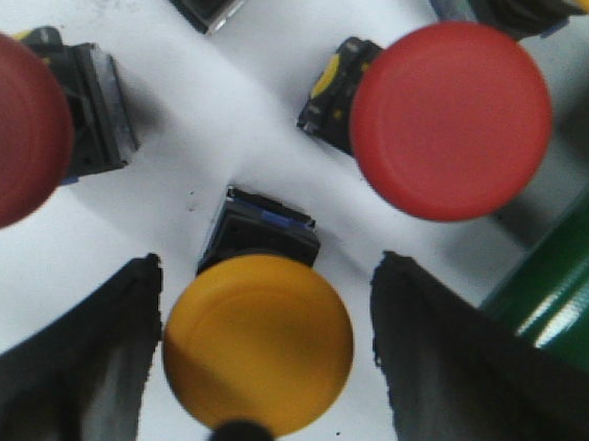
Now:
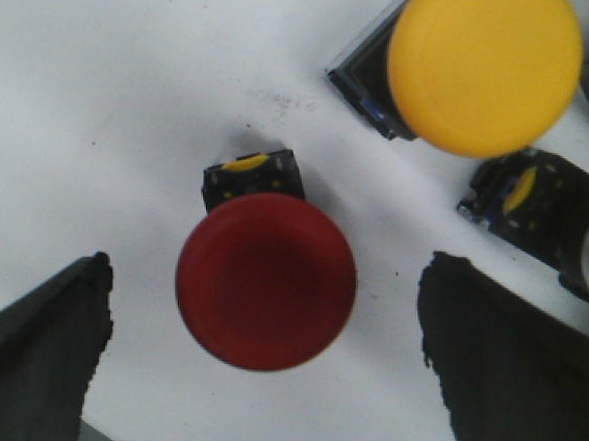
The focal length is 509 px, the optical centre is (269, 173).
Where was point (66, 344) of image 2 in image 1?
on the gripper
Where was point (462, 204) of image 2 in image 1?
[299, 116]
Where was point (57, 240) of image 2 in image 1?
out of view
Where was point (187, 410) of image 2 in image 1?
hidden
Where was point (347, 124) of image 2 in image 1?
[173, 27]
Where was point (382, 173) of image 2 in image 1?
[215, 83]
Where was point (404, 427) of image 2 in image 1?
hidden
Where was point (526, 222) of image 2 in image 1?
[329, 108]
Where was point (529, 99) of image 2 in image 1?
out of view
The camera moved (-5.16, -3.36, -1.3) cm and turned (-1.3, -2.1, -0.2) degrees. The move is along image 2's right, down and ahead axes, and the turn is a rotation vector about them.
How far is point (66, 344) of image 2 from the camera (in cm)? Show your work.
Match in image 1: it moves with the camera, so can't triangulate
Depth ≈ 9.3 cm
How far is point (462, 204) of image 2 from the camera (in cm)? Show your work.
Match in image 1: (299, 116)
Lens distortion: small
Without the rotation = (299, 116) rotated by (1.3, 2.1, 0.2) degrees = (318, 104)
Disparity in x = 318 − 462 = -144 px
Pixels from centre = 318 − 269 = 49 px
Depth = (focal length × move right − pixels from centre × move ahead) ÷ disparity = (509 × (-5.16) − 49 × (-1.3)) ÷ (-144) = (-2626.44 − (-63.7)) ÷ (-144) = -2562.74 ÷ (-144) = 17.8 cm
